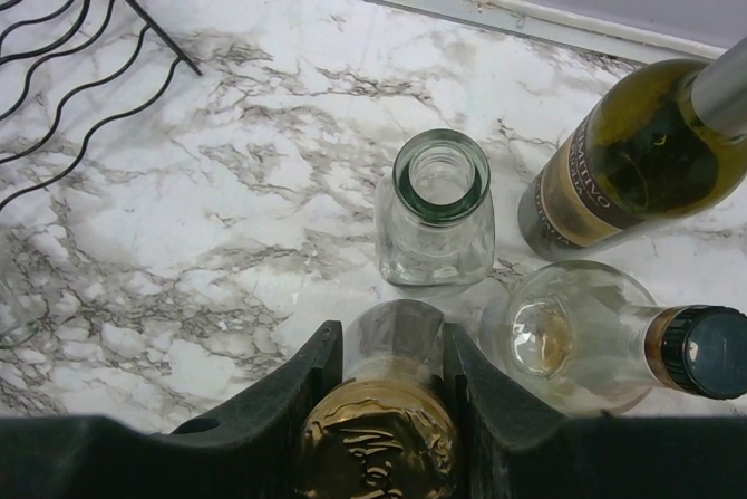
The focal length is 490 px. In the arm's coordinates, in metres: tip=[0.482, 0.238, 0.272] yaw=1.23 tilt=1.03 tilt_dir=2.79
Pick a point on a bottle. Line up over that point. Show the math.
Bottle: at (653, 159)
Spot straight below the gripper: (409, 343)
Gap right in the picture ≈ 0.109 m
Gap up in the picture ≈ 0.074 m
Picture right, in the arm's axes = (cos(yaw), sin(yaw)) = (cos(1.23), sin(1.23)) = (0.334, 0.942)
Picture up, in the arm's axes = (-sin(yaw), cos(yaw)) = (-0.942, 0.334)
Move = gap right × picture right + gap up × picture up = 0.109 × (0.334, 0.942) + 0.074 × (-0.942, 0.334) = (-0.033, 0.127) m
Target = tip + move = (0.482, 0.238) + (-0.033, 0.127) = (0.449, 0.365) m
Length of the move = √((-0.033)² + 0.127²) = 0.131 m
Lined up before moving (within 0.02 m)? 0.131 ≥ 0.02, so no
